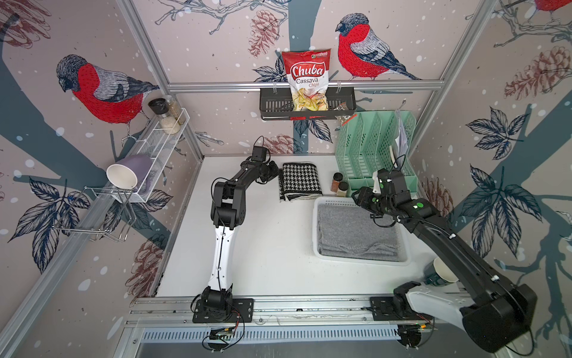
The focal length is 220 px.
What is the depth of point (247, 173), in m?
0.773
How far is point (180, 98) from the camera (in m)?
1.014
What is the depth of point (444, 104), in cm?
98.7
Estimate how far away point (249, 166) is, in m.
0.838
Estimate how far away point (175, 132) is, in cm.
87.2
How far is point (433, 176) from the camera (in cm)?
105.4
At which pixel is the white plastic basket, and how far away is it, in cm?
(316, 246), 80.5 cm
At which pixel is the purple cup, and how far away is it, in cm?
(127, 173), 61.9 cm
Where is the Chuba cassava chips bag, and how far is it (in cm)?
(309, 90), 86.6 cm
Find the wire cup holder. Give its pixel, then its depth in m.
(108, 212), 0.680 m
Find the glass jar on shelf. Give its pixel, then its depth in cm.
(174, 107), 86.2 cm
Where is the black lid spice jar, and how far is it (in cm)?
(170, 125), 84.5 cm
